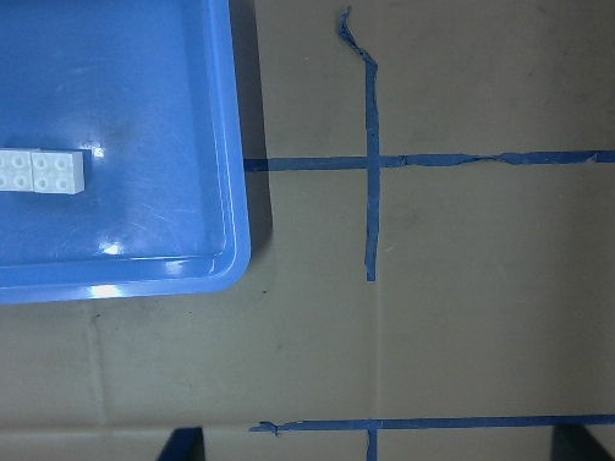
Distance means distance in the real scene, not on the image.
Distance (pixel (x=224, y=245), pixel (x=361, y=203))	120mm
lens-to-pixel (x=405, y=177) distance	464mm
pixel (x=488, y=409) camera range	510mm
